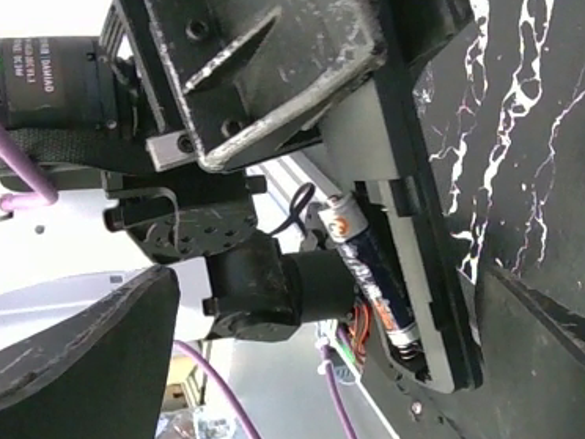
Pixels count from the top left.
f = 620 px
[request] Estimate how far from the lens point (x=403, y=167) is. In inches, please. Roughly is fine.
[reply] 5 inches
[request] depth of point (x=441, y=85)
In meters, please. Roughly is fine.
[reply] 0.44 meters
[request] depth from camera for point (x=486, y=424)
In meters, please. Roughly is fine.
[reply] 0.41 meters
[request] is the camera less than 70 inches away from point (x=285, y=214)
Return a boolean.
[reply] true
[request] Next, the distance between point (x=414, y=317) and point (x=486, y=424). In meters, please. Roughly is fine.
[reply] 0.29 meters
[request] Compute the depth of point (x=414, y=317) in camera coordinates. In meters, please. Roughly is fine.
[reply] 0.16 meters
